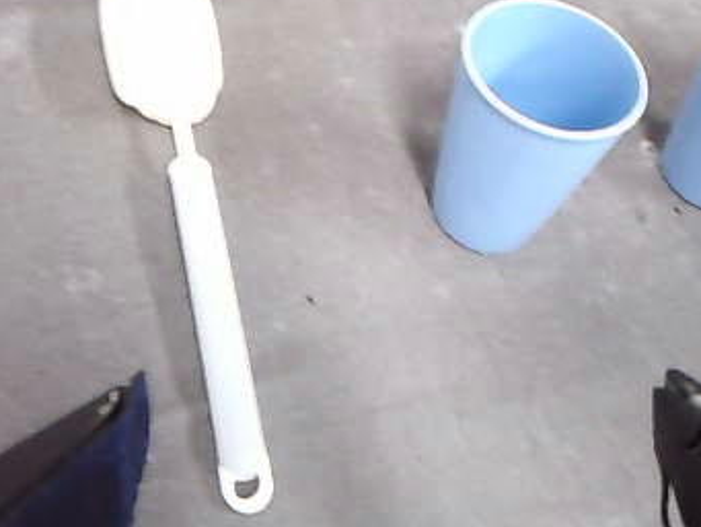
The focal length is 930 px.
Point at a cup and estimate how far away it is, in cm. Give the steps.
Position in the image: (549, 87)
Edges: (431, 205), (596, 21)
Span in the image = √((596 - 431)² + (205 - 21)²) = 247 px
True span ≈ 11.7 cm
Distance = focal length · true span / span in the image = 930 · 11.7 / 247 = 44.1 cm
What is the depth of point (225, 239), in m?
0.438
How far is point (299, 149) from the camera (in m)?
0.479
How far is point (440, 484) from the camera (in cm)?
39.1
